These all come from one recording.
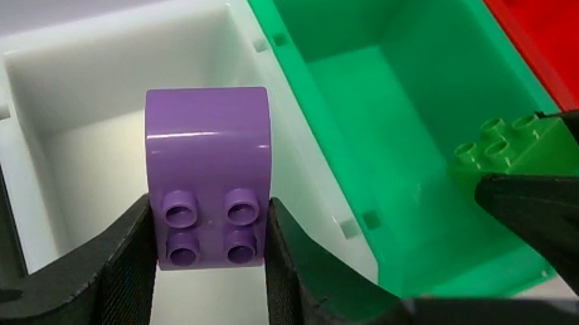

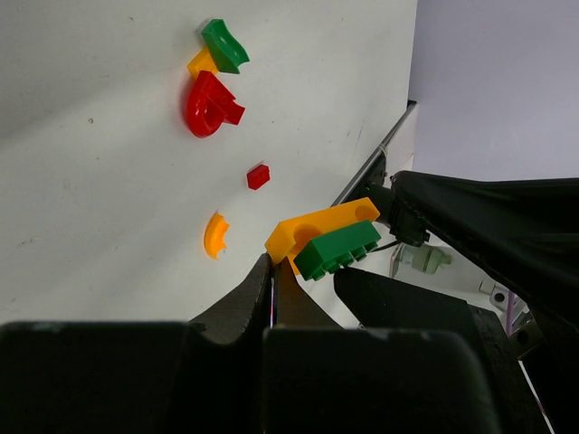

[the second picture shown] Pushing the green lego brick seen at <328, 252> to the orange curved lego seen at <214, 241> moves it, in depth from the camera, farther
